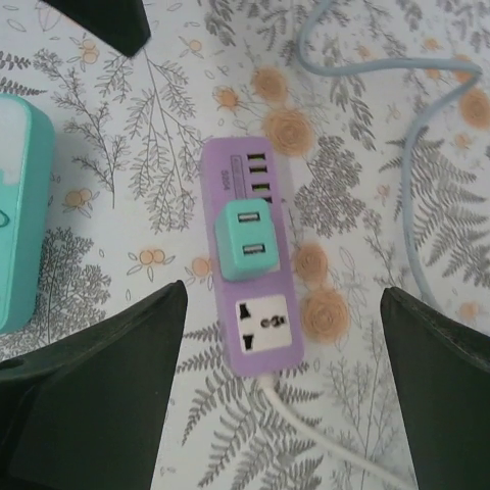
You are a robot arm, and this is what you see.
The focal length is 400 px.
Looking at this image, which object is farther from the gripper's fingertips: the purple power strip or the teal box @ x=5, y=133?
teal box
For the teal box @ x=5, y=133, the stationary target, which direction must the teal plug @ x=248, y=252 be moved horizontally in the image?
left
In the photo, compared with the teal box @ x=5, y=133, is the teal plug down or up?
down
